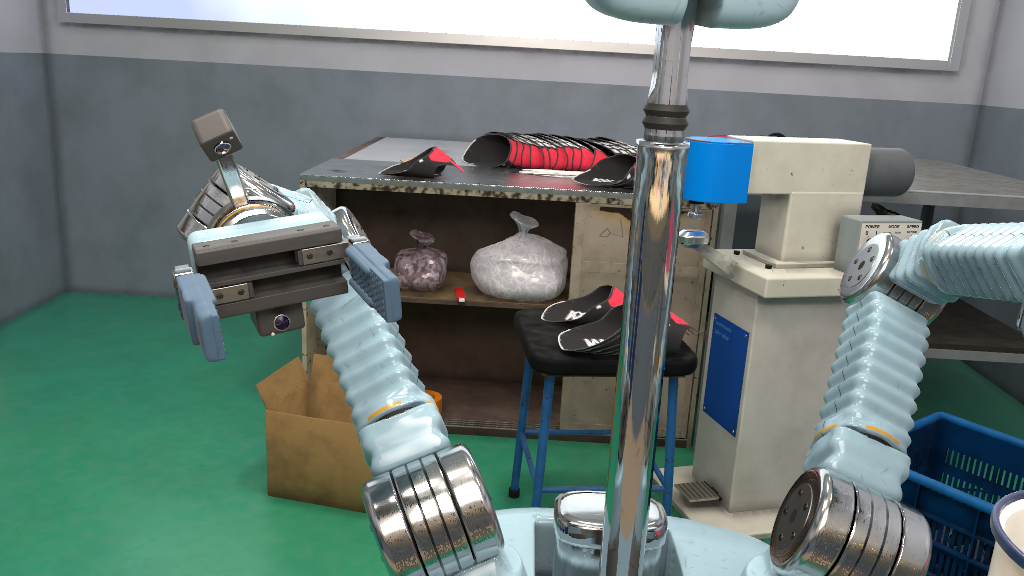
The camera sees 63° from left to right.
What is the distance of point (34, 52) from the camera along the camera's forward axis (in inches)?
136.78

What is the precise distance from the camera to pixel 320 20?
3.489 metres

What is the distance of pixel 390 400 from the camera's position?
858 millimetres

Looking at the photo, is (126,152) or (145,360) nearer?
(145,360)

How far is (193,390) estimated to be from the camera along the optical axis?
9.234ft

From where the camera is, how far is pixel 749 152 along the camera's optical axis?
195.4 centimetres

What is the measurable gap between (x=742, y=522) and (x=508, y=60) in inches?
85.12

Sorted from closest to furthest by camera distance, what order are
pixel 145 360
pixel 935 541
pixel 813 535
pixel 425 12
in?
pixel 813 535 < pixel 935 541 < pixel 145 360 < pixel 425 12

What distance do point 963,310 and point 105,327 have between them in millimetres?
3232

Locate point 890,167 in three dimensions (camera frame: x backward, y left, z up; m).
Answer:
(-2.081, -0.940, 0.299)

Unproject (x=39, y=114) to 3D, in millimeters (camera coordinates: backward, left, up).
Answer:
(-3533, 1993, 732)

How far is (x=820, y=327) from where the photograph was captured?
2097mm

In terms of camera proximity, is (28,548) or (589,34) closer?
(28,548)

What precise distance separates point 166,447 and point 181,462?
114 mm

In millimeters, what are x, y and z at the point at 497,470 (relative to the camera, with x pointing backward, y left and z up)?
(-2382, 41, -519)

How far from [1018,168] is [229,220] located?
3.414 meters

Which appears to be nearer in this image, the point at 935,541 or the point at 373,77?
the point at 935,541

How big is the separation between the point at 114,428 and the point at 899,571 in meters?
2.338

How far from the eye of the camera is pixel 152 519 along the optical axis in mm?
2043

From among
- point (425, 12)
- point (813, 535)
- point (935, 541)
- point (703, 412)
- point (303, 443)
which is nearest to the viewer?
point (813, 535)

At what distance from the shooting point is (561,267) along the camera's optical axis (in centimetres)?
255.8

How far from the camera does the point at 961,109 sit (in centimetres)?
352.1

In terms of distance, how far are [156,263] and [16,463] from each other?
5.389ft
